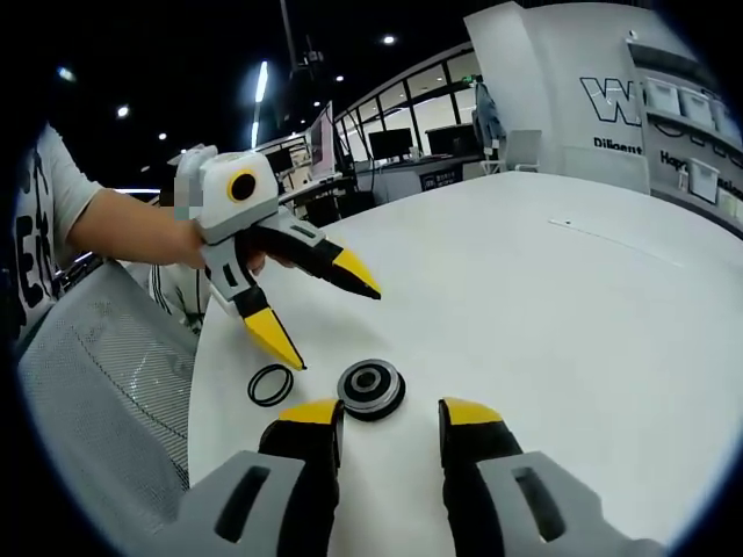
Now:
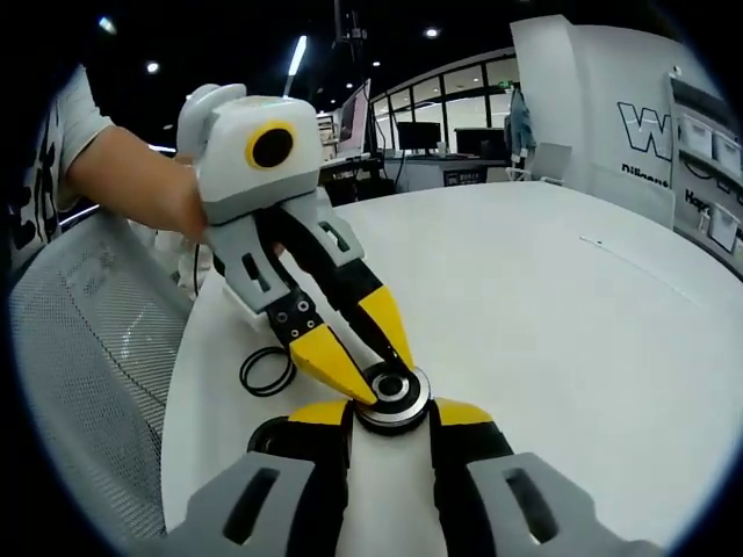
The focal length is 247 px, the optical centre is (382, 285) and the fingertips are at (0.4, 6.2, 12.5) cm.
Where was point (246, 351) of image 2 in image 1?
[252, 369]
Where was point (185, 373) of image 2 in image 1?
[200, 395]
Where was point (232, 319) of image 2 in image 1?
[236, 343]
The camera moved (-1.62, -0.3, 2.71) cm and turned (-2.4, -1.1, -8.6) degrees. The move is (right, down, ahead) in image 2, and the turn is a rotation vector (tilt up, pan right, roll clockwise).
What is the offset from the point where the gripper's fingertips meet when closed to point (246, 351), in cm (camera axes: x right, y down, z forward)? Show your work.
In image 1: (252, 369)
Lens distortion: too large to triangulate
Depth by eye ≈ 17.9 cm
Right of the camera ≈ -11.4 cm
Down from the camera ≈ 5.5 cm
From the fingertips = (right, down, depth) - fingertips = (-11.4, 5.5, 17.9) - (0.4, 6.2, 12.5) = (-11.8, -0.7, 5.4) cm
Between the fingers? no
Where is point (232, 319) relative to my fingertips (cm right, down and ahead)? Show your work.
In image 1: (236, 343)
Lens distortion: too large to triangulate
Depth by eye ≈ 21.9 cm
Right of the camera ≈ -15.4 cm
Down from the camera ≈ 3.6 cm
From the fingertips = (right, down, depth) - fingertips = (-15.4, 3.6, 21.9) - (0.4, 6.2, 12.5) = (-15.8, -2.6, 9.4) cm
Between the fingers? no
